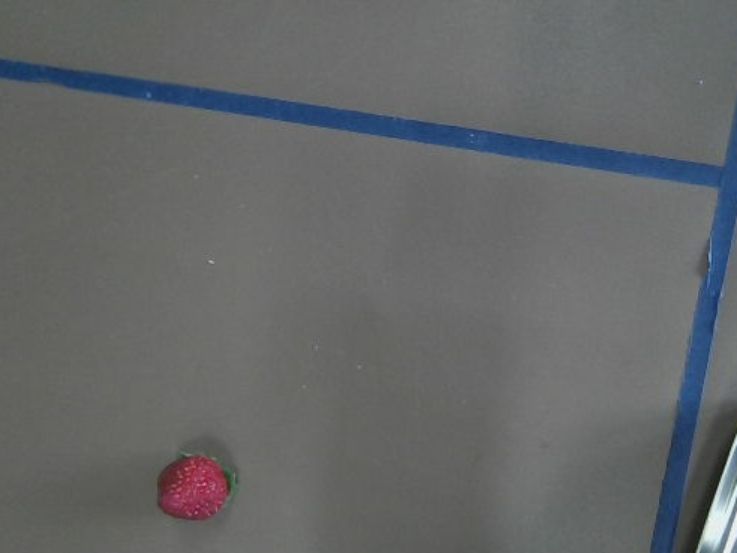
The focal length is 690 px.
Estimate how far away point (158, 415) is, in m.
0.347
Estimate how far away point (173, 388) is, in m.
0.346
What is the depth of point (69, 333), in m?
0.350
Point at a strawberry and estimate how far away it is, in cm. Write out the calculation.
Position in the image: (193, 486)
Endpoints: (165, 467), (219, 507)
Size in the image = √((219 - 165)² + (507 - 467)²) = 67 px
True size ≈ 3.1 cm
Distance = focal length · true size / size in the image = 690 · 3.1 / 67 = 31.9 cm
